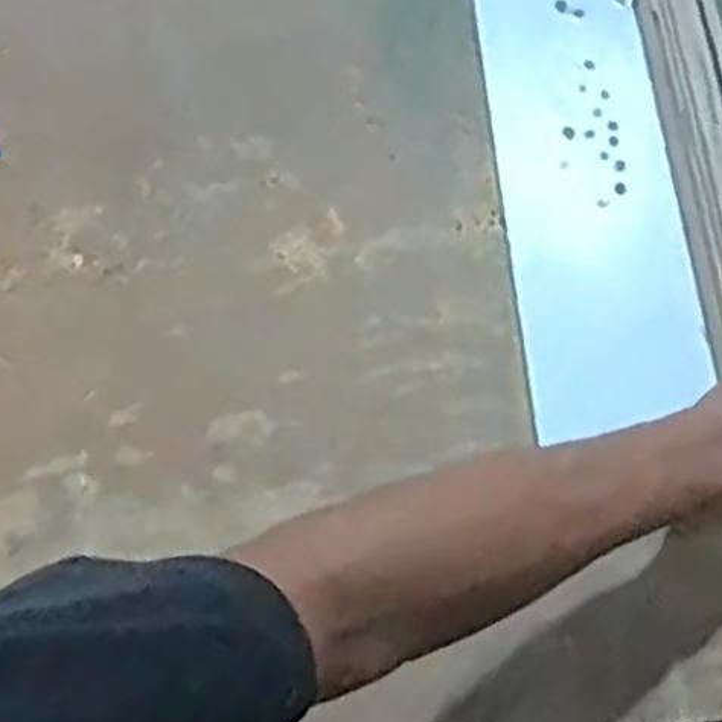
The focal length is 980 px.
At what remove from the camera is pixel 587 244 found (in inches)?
26.32

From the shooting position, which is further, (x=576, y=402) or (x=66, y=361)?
(x=66, y=361)

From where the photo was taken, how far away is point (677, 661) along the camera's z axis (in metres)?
0.610

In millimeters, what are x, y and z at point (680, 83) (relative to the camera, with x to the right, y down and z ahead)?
(239, -207, 687)

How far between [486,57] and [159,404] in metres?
0.351

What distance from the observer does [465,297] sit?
0.695 metres

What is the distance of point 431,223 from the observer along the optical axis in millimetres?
709

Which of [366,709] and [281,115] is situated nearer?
[366,709]

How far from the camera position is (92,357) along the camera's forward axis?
740mm

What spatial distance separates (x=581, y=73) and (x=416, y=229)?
0.567 feet

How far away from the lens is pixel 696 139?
0.673m

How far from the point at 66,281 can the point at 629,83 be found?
1.461 ft

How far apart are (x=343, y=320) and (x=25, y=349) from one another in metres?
0.233

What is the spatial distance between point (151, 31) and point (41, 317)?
24.6 cm

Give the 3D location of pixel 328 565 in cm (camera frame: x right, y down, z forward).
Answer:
(-1.0, 7.4, 38.4)

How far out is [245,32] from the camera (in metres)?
0.781

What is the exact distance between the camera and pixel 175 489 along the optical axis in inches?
27.59

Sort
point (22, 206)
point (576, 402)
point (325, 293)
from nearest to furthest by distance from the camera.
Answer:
1. point (576, 402)
2. point (325, 293)
3. point (22, 206)

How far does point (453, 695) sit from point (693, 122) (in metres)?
0.421

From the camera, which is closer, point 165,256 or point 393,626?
point 393,626

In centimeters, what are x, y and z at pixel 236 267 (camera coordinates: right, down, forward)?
(-8.9, -7.1, 73.5)

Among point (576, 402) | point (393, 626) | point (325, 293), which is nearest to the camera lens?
point (393, 626)

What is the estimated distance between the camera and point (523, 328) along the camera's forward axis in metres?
0.665
